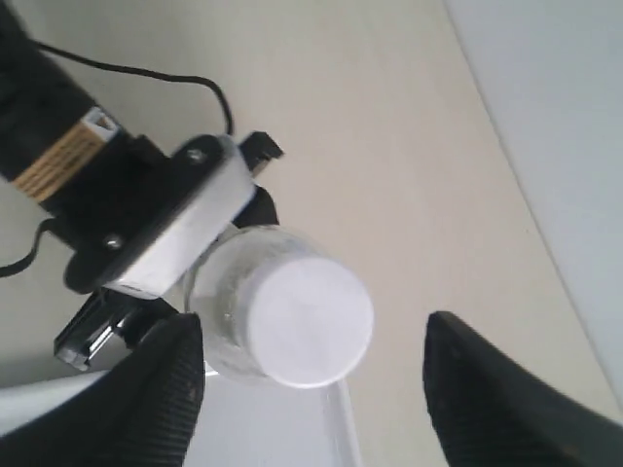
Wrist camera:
- So how far away from us is the point at (306,74) in this picture?
- roughly 429mm
- Tell me the distance from the viewpoint to the point at (174,171).
- roughly 192mm
- The point at (601,234) is less than 200mm from camera, true? True or false?
- false
- The point at (412,113) closer than the point at (37,65)? True or false?
- false
- How far is the point at (340,382) located from the point at (174,171)?
- roughly 235mm
- What depth does the camera see the point at (340,382) at?
- roughly 361mm
- Please report the distance between the lens and the point at (287,221).
- roughly 390mm
